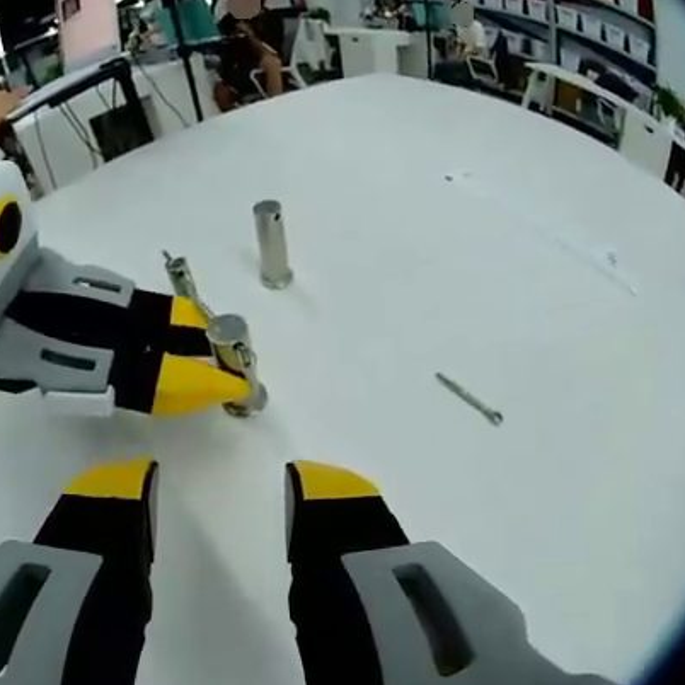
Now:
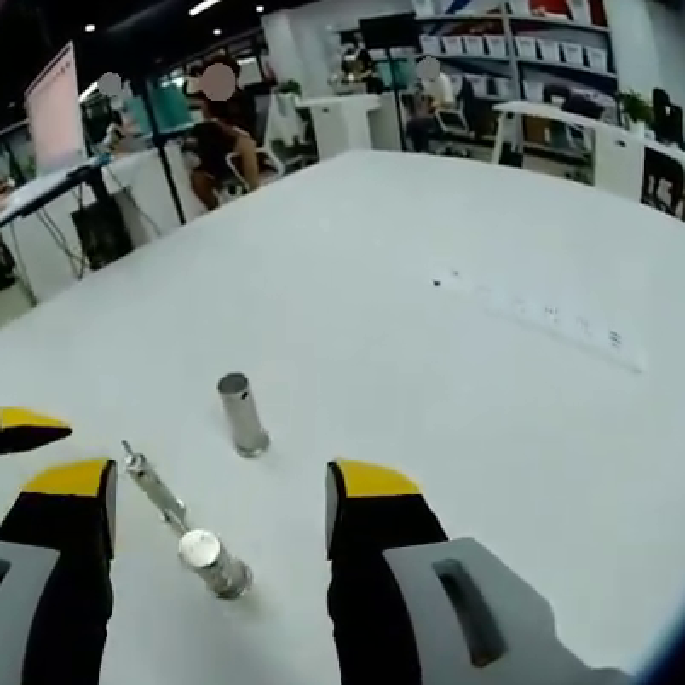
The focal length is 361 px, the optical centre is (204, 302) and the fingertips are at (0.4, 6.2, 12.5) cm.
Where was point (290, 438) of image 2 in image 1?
[312, 284]
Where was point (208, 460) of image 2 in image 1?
[235, 286]
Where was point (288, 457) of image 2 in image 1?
[309, 298]
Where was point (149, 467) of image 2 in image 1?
[187, 269]
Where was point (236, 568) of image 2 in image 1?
[254, 384]
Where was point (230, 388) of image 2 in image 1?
[264, 209]
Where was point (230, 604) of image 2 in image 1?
[243, 421]
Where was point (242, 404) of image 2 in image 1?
[274, 226]
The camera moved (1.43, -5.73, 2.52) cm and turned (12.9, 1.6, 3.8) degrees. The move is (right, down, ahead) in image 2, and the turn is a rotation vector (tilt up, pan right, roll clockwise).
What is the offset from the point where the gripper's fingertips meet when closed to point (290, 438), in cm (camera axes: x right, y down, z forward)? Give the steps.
Match in image 1: (312, 284)
Lens distortion: too large to triangulate
Depth by eye ≈ 23.7 cm
Right of the camera ≈ 6.1 cm
Down from the camera ≈ 9.7 cm
Offset = (right, down, depth) - fingertips = (6.1, 9.7, 23.7) - (0.4, 6.2, 12.5) = (5.7, 3.5, 11.2) cm
Between the fingers? no
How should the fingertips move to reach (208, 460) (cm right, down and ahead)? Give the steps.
Match in image 1: (235, 286)
Lens distortion: too large to triangulate
Depth by eye ≈ 24.0 cm
Right of the camera ≈ 0.3 cm
Down from the camera ≈ 11.3 cm
Offset = (right, down, depth) - fingertips = (0.3, 11.3, 24.0) - (0.4, 6.2, 12.5) = (-0.1, 5.1, 11.5) cm
Between the fingers? no
